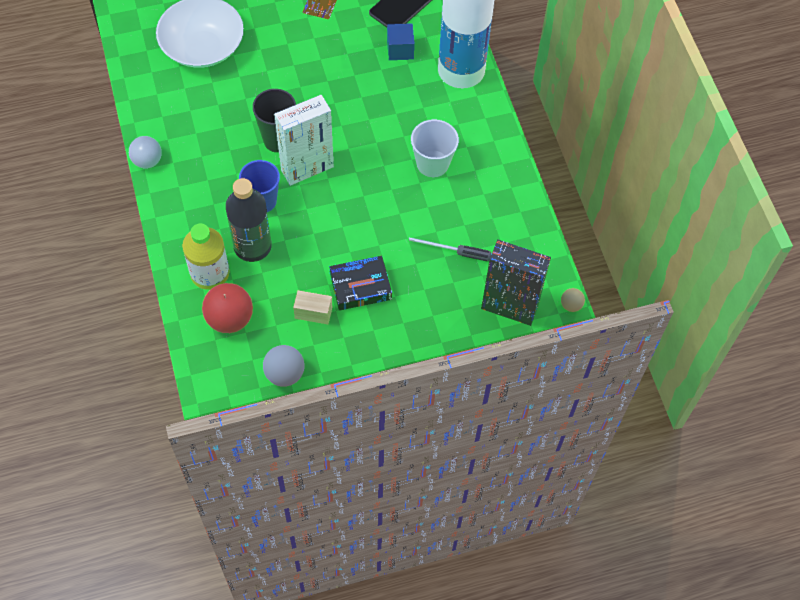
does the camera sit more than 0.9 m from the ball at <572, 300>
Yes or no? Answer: Yes
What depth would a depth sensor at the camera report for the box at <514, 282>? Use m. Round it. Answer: About 2.0 m from the camera.
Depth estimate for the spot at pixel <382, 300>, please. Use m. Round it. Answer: Depth: 2.1 m.
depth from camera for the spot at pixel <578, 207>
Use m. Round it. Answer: Around 3.0 m.
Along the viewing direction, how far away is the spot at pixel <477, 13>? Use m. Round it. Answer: Approximately 2.1 m.
